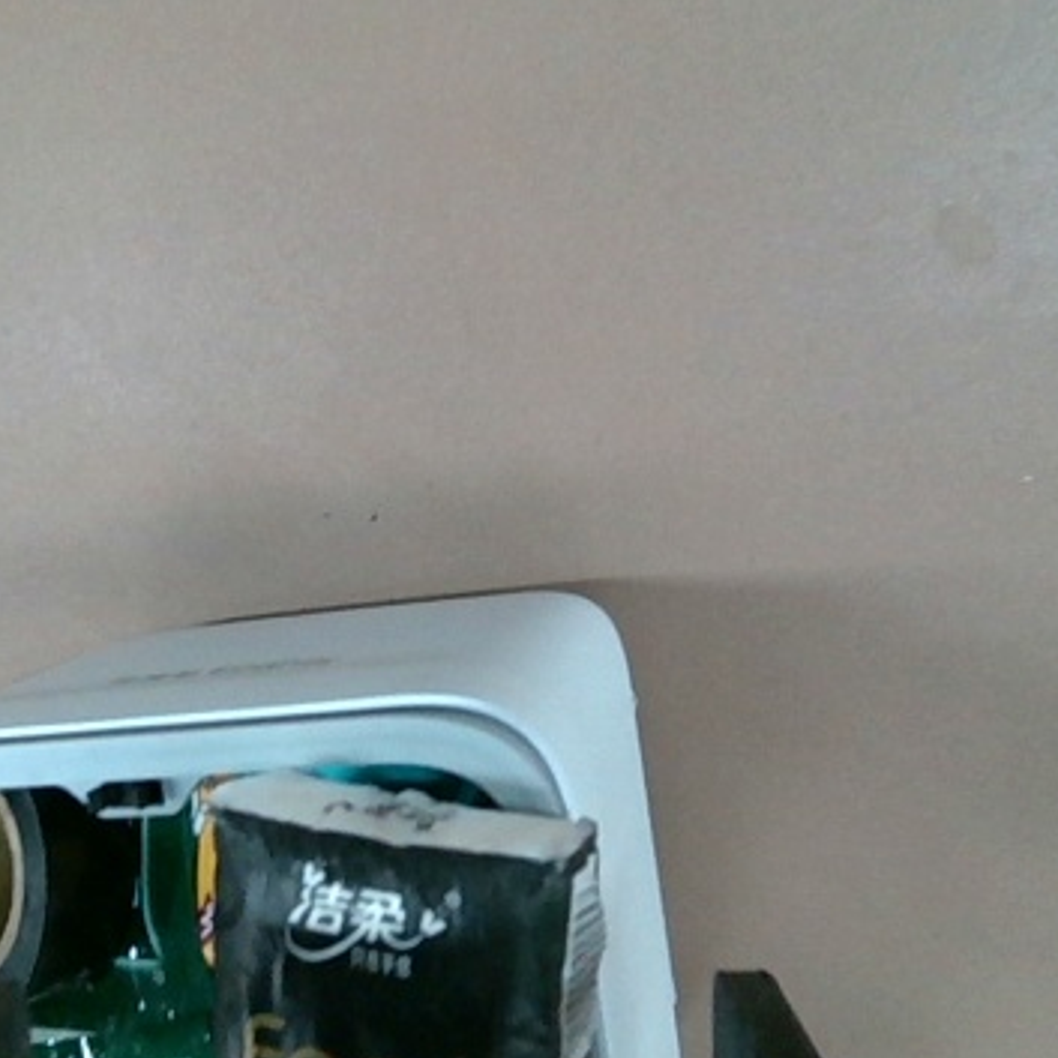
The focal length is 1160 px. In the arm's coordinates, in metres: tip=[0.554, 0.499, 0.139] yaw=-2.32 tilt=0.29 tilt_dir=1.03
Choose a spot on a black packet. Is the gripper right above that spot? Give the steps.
Black packet: pixel (397, 1050)
Spot straight below the gripper: (374, 996)
Gap right in the image ~ 0.005 m
Gap up in the image ~ -0.005 m
Image right, in the arm's axes = (cos(yaw), sin(yaw)) = (cos(-2.32), sin(-2.32)) = (-0.681, -0.732)
Image up, in the arm's axes = (-sin(yaw), cos(yaw)) = (0.732, -0.681)
Move = gap right * image right + gap up * image up = 0.005 * (-0.681, -0.732) + (-0.005) * (0.732, -0.681) = (-0.007, 0.000) m
New position = tip + move = (0.554, 0.499) + (-0.007, 0.000) = (0.547, 0.499) m
Length of the move = sqrt((-0.007)**2 + 0.000**2) = 0.007 m
Lined up (within 0.02 m)? 0.007 < 0.02, so yes
